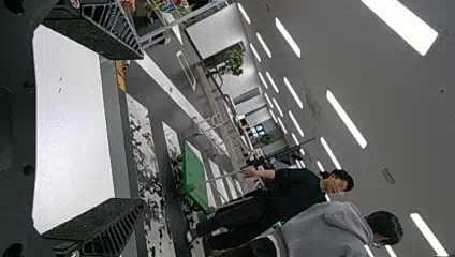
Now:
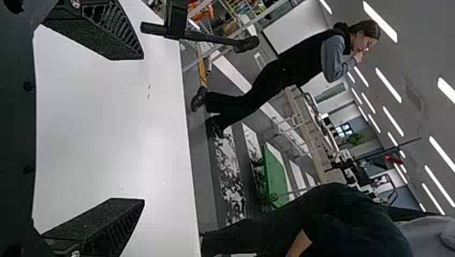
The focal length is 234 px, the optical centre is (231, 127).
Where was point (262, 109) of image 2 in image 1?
[183, 109]
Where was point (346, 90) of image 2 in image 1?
[260, 94]
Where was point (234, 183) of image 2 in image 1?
[153, 184]
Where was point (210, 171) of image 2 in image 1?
[127, 172]
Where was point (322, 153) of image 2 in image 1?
[238, 152]
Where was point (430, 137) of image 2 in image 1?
[321, 137]
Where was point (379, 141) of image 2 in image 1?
[285, 141]
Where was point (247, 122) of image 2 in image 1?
[167, 121]
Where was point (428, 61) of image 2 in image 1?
[321, 76]
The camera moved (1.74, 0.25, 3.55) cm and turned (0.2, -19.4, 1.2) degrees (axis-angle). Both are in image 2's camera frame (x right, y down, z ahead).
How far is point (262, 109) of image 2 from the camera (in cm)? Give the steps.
Match in image 1: (183, 109)
Lens distortion: small
Without the rotation = (183, 109) rotated by (-0.2, 19.4, -1.2) degrees = (263, 110)
Parallax in x = 263 - 262 = 1 px, too small to triangulate
Depth ≈ 444.4 cm
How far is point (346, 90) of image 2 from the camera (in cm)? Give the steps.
Match in image 1: (260, 94)
Lens distortion: small
Without the rotation = (260, 94) rotated by (-0.2, 19.4, -1.2) degrees = (347, 90)
Parallax in x = 347 - 346 = 1 px, too small to triangulate
Depth ≈ 652.7 cm
